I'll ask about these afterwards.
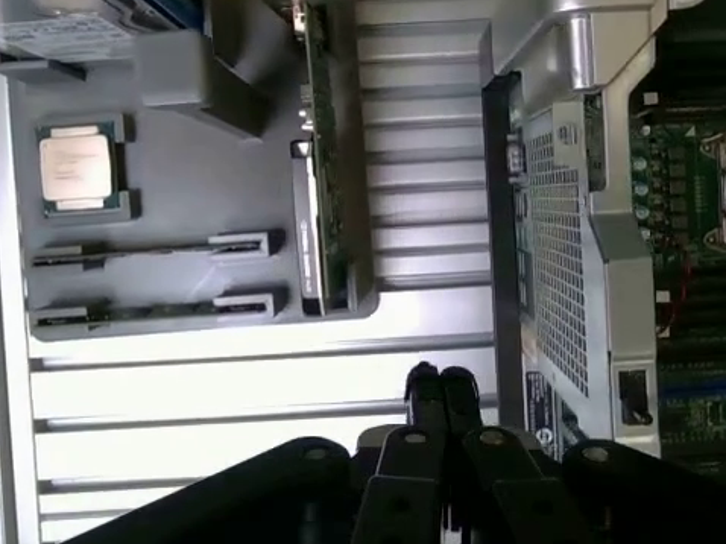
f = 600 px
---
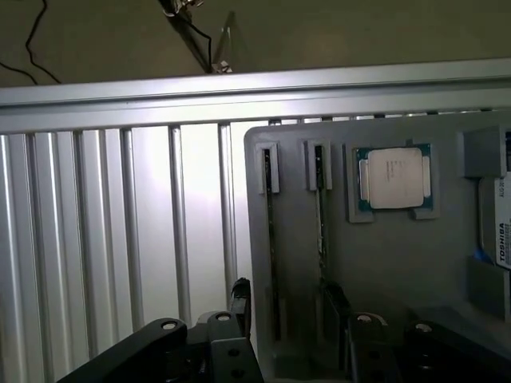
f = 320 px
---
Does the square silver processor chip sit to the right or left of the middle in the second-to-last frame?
left
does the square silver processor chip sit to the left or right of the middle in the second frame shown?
right
